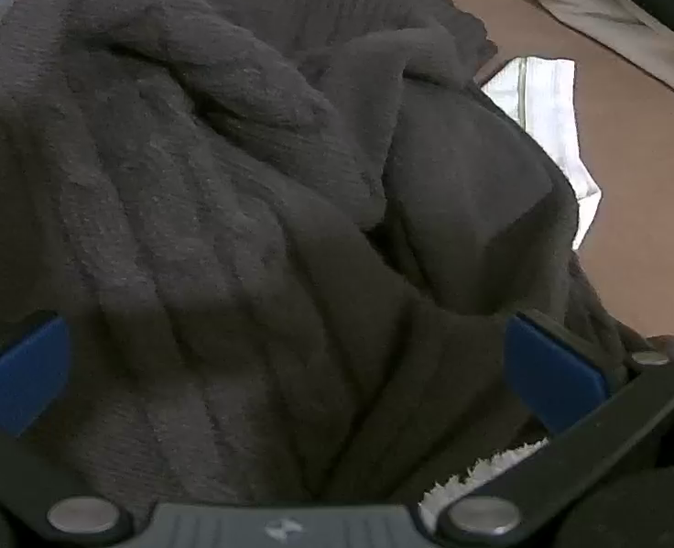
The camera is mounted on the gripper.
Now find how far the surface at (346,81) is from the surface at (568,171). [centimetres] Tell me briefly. 16.7 cm or so.
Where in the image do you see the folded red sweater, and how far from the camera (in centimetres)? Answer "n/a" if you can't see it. n/a
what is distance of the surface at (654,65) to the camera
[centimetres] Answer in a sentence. It's roughly 48.1 cm from the lens.
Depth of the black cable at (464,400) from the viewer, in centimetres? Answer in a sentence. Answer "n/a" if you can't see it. n/a
